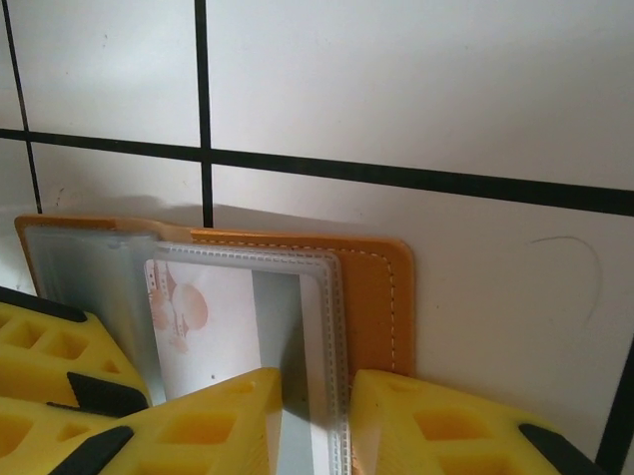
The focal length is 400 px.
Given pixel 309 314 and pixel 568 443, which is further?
pixel 309 314

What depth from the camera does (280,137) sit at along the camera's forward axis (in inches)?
3.45

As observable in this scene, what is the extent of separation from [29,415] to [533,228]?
11.6 cm

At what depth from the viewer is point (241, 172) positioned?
0.096m

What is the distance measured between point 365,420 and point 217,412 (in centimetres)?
3.1

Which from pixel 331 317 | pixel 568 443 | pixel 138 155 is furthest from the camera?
pixel 138 155

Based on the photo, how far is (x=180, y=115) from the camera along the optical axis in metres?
0.102

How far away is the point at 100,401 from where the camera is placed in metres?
0.108

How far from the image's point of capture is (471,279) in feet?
0.239

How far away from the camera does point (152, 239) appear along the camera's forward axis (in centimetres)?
10.7

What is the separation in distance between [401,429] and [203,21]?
0.095m

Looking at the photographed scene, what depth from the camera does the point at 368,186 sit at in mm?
79

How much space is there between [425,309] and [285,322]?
0.031 m

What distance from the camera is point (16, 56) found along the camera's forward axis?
0.448 ft

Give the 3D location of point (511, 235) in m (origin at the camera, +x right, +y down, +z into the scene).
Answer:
(0.033, 0.000, 0.068)

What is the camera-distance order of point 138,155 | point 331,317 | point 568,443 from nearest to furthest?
point 568,443, point 331,317, point 138,155

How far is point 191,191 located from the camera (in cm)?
10.6

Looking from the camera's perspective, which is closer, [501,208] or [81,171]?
[501,208]

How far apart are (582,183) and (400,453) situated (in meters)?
0.050

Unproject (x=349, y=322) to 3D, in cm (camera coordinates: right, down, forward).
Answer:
(0.7, 1.8, 8.5)

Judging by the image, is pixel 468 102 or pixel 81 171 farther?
pixel 81 171

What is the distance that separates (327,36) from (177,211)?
6.3cm

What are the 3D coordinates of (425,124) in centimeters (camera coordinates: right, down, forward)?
(2.0, -2.0, 7.1)
